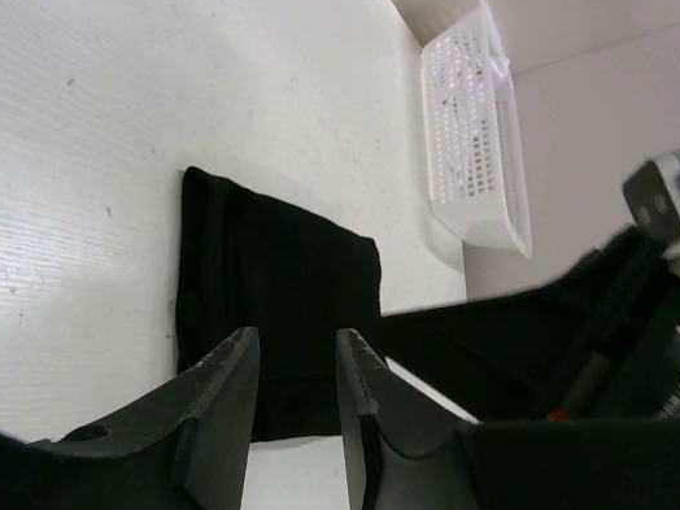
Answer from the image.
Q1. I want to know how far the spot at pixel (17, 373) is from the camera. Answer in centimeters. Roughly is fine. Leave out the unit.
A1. 20

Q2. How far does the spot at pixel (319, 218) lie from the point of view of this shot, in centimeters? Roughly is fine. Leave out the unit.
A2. 40

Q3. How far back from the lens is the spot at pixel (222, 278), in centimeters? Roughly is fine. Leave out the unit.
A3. 30

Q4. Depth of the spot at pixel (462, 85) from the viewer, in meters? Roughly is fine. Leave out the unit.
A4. 0.74

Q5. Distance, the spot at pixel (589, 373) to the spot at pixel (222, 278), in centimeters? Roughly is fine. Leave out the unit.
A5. 20

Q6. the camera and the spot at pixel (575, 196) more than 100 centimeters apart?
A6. no

